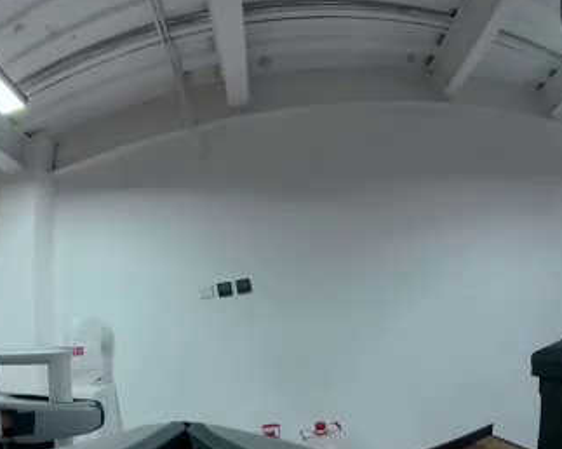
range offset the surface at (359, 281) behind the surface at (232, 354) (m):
0.27
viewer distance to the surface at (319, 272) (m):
1.74
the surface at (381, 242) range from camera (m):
1.86
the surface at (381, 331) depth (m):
1.65
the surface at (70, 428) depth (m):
0.12
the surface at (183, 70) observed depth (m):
1.91
